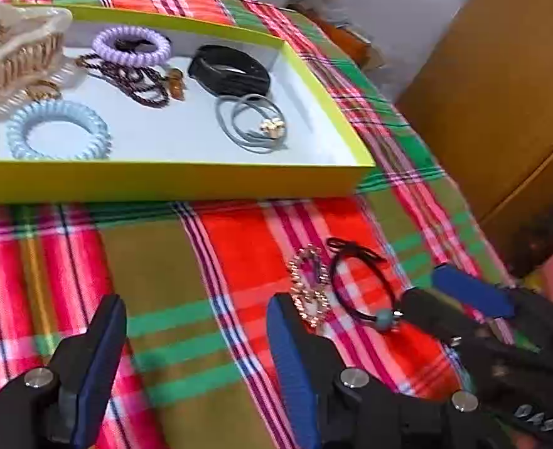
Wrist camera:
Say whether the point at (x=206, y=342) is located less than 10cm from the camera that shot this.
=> nope
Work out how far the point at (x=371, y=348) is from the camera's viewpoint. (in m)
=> 0.206m
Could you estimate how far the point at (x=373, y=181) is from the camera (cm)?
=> 30.2cm
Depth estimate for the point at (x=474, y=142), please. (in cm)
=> 98.1cm
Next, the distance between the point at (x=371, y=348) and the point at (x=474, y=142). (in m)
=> 0.976m
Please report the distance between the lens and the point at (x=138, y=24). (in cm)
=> 24.3cm
